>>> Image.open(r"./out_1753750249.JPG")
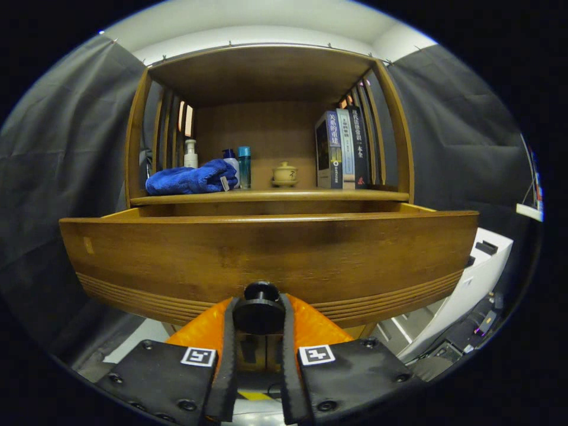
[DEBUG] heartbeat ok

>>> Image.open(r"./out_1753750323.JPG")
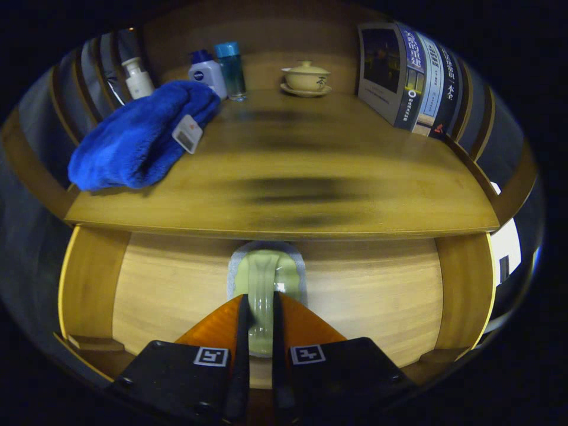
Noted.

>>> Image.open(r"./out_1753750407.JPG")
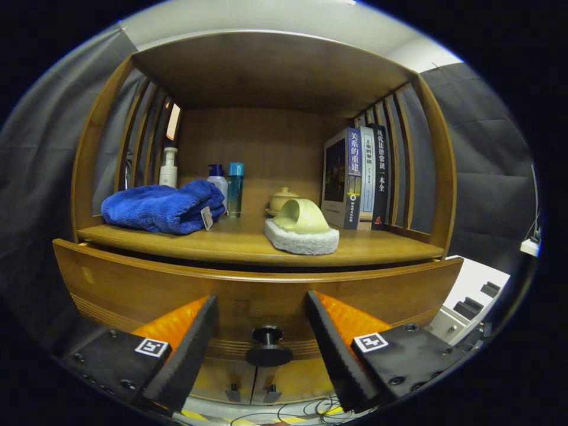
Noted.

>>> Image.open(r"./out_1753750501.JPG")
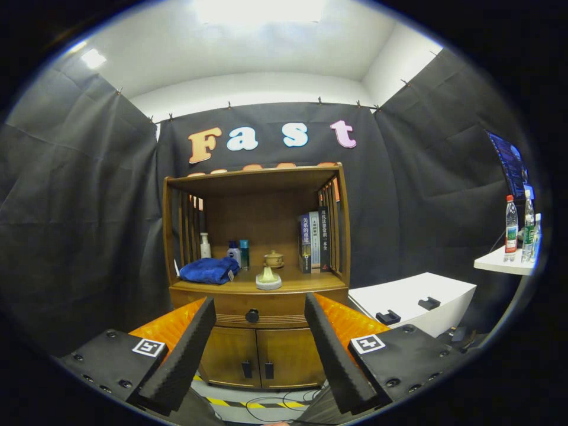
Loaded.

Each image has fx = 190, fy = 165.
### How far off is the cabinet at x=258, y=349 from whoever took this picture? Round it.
51 cm

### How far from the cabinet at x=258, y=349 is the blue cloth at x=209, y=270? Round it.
38 cm

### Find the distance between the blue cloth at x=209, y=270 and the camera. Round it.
60 cm

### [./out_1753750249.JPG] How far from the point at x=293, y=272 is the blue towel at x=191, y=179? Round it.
30 cm

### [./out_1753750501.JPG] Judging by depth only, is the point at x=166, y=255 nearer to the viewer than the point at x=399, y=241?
Yep

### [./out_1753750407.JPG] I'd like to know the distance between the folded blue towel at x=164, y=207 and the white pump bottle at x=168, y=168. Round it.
28 cm

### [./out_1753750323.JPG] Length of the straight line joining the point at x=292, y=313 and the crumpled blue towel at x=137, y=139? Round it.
19 cm

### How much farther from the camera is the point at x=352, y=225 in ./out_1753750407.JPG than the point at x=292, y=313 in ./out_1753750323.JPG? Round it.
30 cm

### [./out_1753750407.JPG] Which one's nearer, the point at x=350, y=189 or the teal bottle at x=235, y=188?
The point at x=350, y=189

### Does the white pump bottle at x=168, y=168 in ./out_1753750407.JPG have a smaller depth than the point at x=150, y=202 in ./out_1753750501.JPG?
Yep

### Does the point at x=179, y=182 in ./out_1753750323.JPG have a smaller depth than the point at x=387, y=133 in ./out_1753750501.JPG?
Yep

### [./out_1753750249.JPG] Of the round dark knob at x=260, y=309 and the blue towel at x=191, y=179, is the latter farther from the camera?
Yep

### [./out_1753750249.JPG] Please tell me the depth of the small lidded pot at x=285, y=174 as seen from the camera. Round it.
60 cm

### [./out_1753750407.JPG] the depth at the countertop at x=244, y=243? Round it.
24 cm

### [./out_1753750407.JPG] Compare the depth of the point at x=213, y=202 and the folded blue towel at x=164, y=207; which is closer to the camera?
The folded blue towel at x=164, y=207

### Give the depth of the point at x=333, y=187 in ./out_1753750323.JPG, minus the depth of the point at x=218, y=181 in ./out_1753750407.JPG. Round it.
-31 cm

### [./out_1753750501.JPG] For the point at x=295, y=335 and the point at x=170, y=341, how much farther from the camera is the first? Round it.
46 cm

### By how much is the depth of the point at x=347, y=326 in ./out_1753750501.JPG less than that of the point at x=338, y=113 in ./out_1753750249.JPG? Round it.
38 cm

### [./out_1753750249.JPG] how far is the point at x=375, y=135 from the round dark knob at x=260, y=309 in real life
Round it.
51 cm

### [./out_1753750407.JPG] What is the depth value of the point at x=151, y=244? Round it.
18 cm

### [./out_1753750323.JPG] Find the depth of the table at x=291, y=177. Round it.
16 cm

